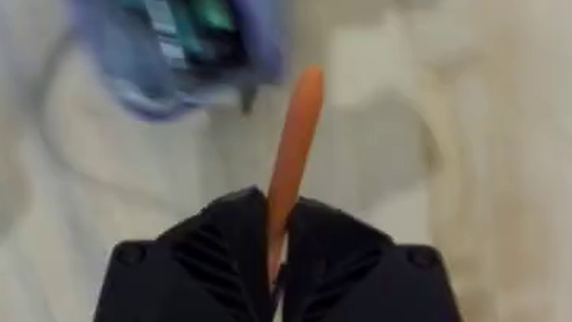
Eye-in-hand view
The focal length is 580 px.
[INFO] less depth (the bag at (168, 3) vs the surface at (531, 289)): bag at (168, 3)
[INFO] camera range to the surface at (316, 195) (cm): 39.9
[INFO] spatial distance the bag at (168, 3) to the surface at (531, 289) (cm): 33.7
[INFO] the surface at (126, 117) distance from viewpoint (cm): 36.9
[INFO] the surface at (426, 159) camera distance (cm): 39.7
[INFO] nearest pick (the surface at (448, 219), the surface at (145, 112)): surface at (145, 112)
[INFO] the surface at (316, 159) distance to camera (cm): 39.0
